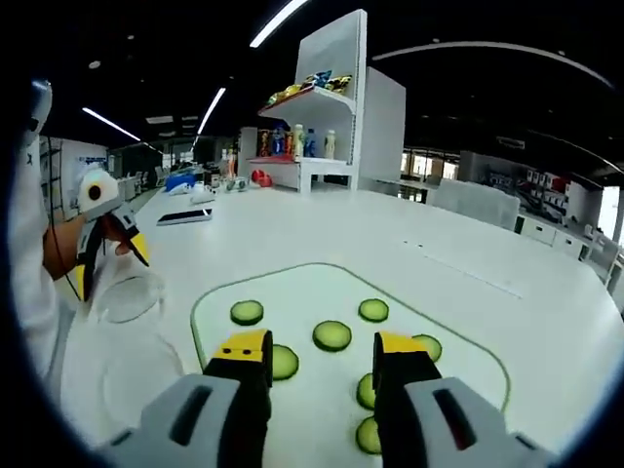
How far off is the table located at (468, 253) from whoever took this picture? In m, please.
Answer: Roughly 0.357m.
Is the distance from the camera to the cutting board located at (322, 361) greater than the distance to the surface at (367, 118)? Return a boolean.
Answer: False
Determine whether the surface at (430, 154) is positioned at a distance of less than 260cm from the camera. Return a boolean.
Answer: False
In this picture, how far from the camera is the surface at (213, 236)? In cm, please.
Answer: Roughly 37.1cm.
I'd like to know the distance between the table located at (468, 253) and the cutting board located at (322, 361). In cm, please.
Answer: Roughly 38.2cm.
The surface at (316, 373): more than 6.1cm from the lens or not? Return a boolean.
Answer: True
